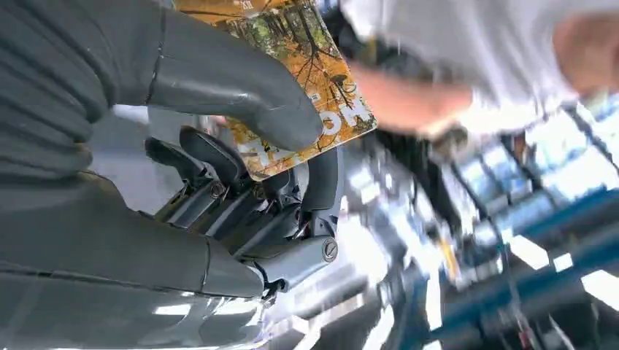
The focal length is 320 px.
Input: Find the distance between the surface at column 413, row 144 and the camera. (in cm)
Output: 203 centimeters
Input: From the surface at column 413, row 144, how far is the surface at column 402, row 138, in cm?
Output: 8 centimeters
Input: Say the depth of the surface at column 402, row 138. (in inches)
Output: 80 inches
